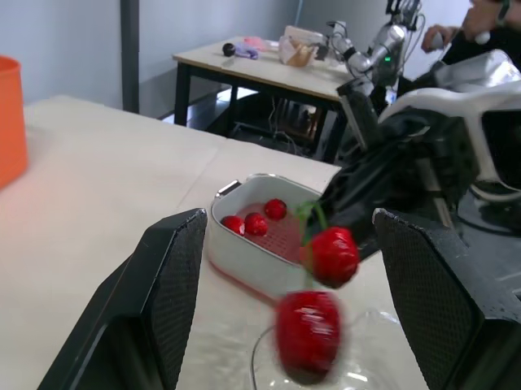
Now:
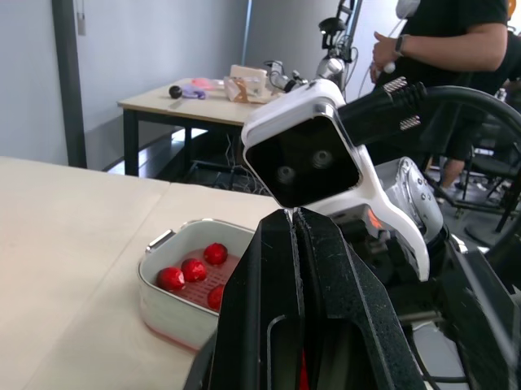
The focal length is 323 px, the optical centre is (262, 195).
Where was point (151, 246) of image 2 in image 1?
[220, 193]
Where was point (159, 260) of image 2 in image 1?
[226, 207]
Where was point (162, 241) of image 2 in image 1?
[229, 190]
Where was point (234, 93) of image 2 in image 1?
[288, 55]
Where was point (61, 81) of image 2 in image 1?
[122, 29]
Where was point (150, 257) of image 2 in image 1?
[219, 203]
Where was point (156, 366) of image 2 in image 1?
[220, 300]
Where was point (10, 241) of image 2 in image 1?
[85, 176]
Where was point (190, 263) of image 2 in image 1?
[252, 215]
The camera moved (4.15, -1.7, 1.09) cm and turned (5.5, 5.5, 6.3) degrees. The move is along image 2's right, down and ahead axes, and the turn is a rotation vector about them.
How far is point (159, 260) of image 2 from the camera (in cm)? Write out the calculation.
Match in image 1: (226, 207)
Lens distortion: small
Corrected for the turn = (226, 207) rotated by (-5.5, -5.5, -6.3) degrees = (197, 244)
Disparity in x = 197 - 159 = 38 px
Pixels from centre = 197 - 262 = -65 px
Depth = (focal length * move right - pixels from centre * move ahead) / disparity = (323 * 4.15 - (-65) * 1.09) / 38 = (1340.45 - (-70.85)) / 38 = 1411.3 / 38 = 37.1 cm
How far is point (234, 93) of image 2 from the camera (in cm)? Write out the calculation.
Match in image 1: (288, 55)
Lens distortion: small
Corrected for the turn = (288, 55) rotated by (-5.5, -5.5, -6.3) degrees = (243, 90)
Disparity in x = 243 - 234 = 9 px, too small to triangulate
Depth ≈ 154.3 cm
